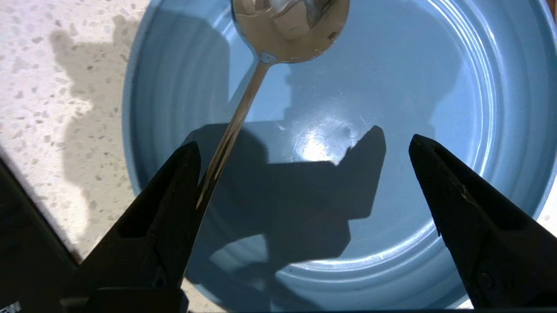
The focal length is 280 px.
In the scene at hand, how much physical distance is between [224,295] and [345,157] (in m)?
0.085

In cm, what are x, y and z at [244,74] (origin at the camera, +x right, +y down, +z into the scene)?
(-1.4, -3.8, 12.4)

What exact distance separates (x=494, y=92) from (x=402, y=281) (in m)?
0.104

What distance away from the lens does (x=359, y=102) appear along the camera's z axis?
13.6 cm

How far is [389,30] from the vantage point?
13.4 cm

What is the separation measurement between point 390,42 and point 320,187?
0.078 metres

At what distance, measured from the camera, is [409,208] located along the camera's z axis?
0.144m

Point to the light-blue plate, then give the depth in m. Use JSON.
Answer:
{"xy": [391, 87], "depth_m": 0.137}

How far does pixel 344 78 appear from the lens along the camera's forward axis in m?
0.134

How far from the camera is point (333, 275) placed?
140 mm

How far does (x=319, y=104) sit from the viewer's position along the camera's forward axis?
133 mm

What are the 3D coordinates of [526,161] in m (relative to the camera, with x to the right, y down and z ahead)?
(0.120, 0.000, 0.133)

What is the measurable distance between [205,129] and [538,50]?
0.493 ft

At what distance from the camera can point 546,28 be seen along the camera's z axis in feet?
0.384

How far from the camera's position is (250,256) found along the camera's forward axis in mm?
136

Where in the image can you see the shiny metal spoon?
(290,26)
